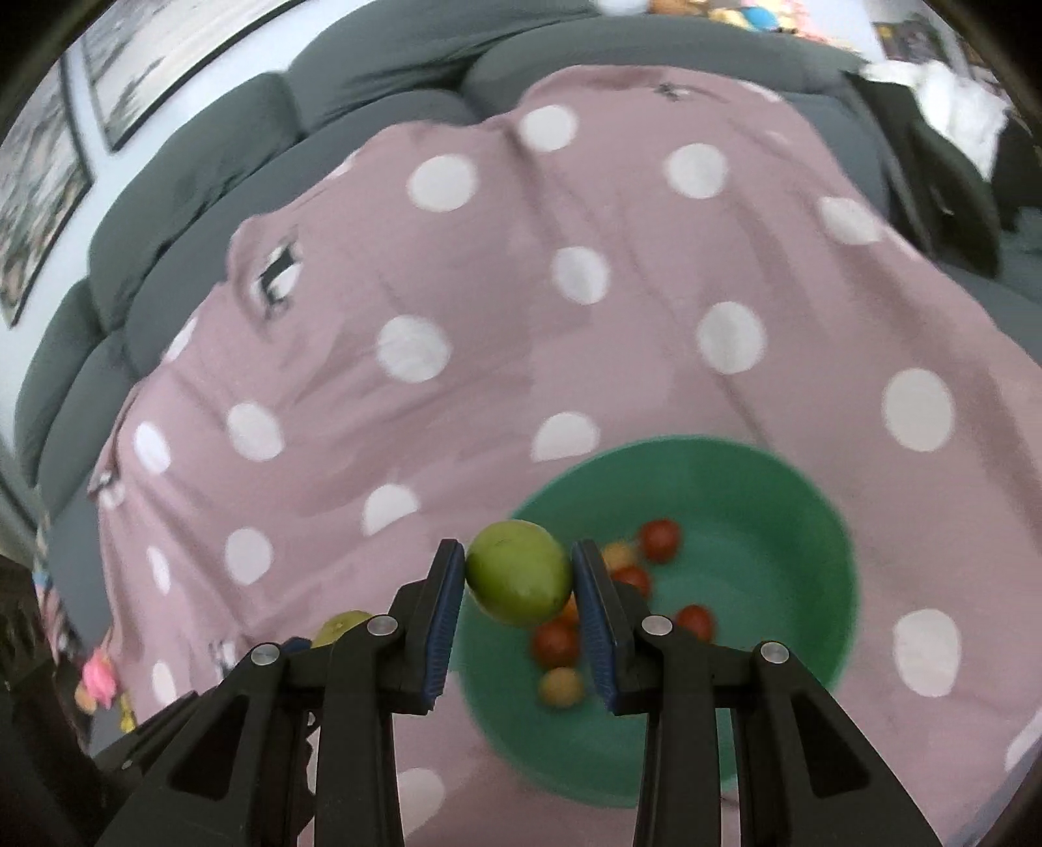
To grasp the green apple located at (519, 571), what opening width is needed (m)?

Around 0.030 m, I'd say.

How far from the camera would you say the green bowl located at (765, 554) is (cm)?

Looks like 20.7 cm.

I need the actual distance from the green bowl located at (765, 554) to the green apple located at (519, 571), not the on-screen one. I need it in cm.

Estimated: 18.3 cm.

